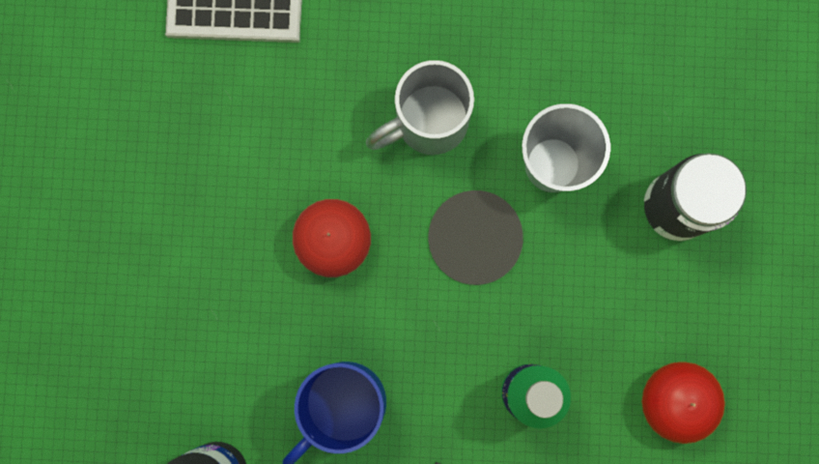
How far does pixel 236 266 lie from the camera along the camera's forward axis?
3.840 feet

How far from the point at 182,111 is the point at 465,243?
306 mm

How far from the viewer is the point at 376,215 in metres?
1.17

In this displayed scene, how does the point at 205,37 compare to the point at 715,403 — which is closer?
the point at 715,403

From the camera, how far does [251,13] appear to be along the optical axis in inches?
46.41

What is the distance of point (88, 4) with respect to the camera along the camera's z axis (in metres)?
1.20

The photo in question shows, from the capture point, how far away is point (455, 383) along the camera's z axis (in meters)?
1.16

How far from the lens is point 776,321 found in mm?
1162

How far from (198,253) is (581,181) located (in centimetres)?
37.4

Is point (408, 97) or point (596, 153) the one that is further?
point (408, 97)

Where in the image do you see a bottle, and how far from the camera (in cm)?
[536, 395], 101.8 cm

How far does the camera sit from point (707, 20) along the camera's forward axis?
1189 mm

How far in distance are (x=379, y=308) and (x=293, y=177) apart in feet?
0.50

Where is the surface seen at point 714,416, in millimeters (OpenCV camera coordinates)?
(276, 166, 1093)

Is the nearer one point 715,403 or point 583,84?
point 715,403

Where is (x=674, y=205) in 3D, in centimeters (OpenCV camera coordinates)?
(23.1, -2.3, 105.3)

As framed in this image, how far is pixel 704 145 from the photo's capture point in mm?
1178

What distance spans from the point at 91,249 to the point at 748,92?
2.160 feet

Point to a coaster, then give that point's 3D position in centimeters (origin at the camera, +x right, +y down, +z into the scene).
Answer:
(475, 237), at (6.4, 0.5, 116.8)
